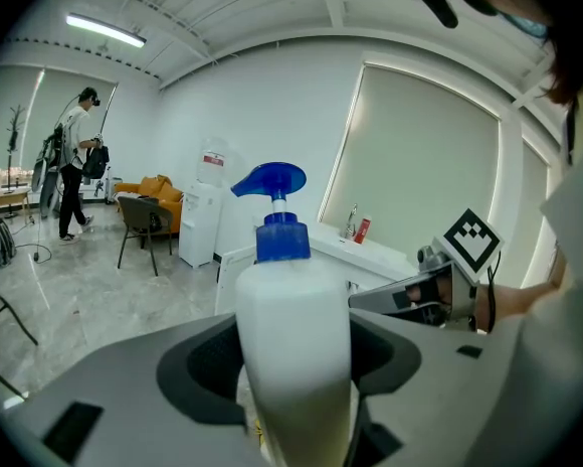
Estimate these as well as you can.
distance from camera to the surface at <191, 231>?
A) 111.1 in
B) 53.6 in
B) 53.6 in
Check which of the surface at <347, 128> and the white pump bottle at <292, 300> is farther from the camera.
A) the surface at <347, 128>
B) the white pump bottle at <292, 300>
A) the surface at <347, 128>
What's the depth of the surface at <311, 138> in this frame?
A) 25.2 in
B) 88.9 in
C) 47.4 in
C) 47.4 in
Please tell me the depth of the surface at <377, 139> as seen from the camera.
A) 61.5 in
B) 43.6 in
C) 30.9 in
B) 43.6 in
